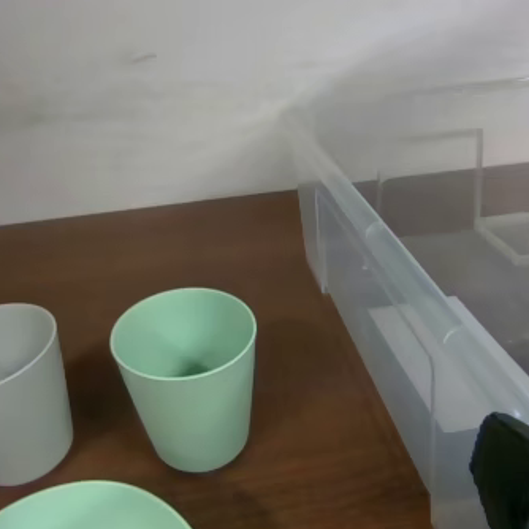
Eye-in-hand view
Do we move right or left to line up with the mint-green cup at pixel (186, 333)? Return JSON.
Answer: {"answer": "left"}
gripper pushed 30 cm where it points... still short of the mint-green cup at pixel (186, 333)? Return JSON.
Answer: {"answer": false}
